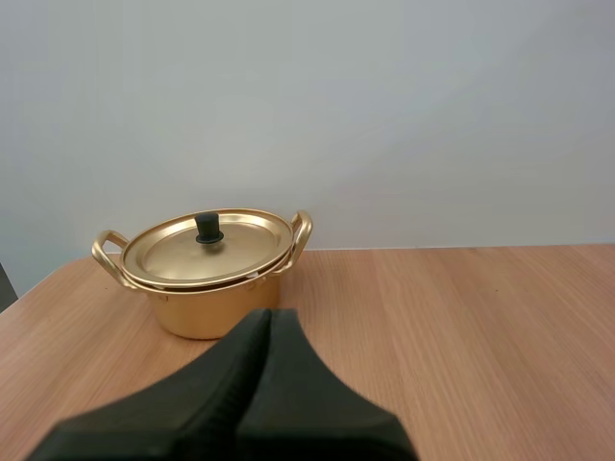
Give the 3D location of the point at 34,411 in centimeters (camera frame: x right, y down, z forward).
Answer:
(-21.5, 14.0, 28.5)

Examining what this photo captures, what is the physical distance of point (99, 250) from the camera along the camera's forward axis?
343mm

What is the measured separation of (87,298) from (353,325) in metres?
0.301

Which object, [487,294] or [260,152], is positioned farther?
[260,152]

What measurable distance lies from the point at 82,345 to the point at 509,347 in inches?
15.54

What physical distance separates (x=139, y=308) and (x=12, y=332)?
0.120 m

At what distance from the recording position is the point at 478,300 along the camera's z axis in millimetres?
394

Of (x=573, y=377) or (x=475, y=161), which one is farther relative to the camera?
(x=475, y=161)

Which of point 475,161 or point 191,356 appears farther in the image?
point 475,161

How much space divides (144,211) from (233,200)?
122mm

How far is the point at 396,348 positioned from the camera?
33.5cm

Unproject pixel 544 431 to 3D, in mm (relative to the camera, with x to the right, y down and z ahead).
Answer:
(159, 140, 255)

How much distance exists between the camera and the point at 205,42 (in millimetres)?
401

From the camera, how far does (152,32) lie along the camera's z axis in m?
0.397

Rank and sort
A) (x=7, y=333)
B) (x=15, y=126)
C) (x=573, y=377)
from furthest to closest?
(x=15, y=126) > (x=7, y=333) > (x=573, y=377)

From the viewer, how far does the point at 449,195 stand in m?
0.472

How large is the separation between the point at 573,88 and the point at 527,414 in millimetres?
357

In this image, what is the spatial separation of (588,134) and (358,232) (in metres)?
0.296

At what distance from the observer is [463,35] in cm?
39.5

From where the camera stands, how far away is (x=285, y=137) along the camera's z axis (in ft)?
1.457

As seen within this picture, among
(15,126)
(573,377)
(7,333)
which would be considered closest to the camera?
(573,377)

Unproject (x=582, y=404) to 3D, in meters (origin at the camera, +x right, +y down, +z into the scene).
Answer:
(0.198, 0.130, 0.274)

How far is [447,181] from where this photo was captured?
0.464 m
